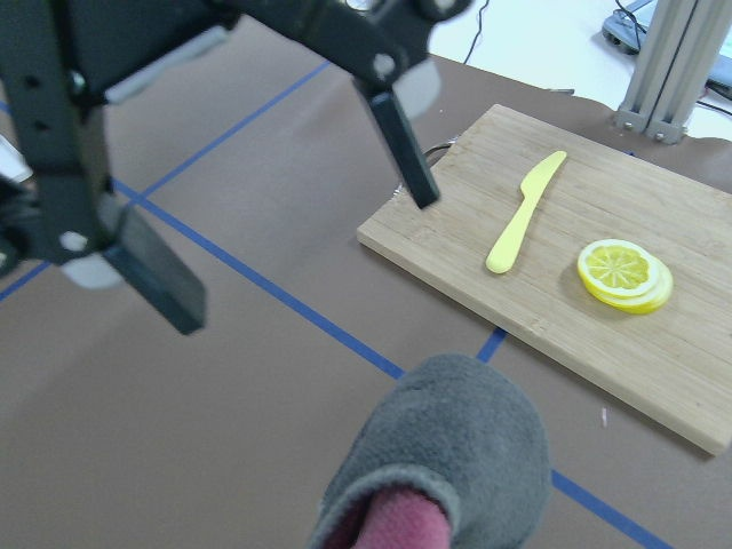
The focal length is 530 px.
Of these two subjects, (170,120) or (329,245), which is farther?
(170,120)

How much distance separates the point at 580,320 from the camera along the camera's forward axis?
16.37 inches

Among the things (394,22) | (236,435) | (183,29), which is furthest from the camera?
(236,435)

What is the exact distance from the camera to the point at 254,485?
374mm

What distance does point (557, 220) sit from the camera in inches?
19.00

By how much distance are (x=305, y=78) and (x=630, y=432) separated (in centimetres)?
55.1

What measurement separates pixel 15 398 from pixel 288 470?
24.3cm

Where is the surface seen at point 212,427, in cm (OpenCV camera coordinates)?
(-11.8, 11.8, 40.3)

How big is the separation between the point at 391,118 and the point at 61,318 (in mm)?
425

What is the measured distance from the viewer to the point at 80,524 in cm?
36.8

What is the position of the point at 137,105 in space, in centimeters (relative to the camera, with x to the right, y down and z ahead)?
(-29.7, -21.7, 68.5)

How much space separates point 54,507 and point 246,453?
140 millimetres

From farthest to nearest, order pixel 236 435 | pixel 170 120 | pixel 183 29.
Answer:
pixel 170 120
pixel 236 435
pixel 183 29

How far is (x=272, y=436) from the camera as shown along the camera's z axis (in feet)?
1.294

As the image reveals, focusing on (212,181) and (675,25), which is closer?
(675,25)

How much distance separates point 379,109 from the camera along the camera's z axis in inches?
7.10

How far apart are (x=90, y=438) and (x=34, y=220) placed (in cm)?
30.0

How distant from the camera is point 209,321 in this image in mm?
463

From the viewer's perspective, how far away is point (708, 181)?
0.511m

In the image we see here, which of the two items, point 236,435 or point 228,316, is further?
point 228,316

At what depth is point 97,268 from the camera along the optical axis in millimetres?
180

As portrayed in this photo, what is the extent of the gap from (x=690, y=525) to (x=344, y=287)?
0.993 feet

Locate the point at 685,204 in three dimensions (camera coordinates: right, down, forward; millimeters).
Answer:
(291, -63, 482)
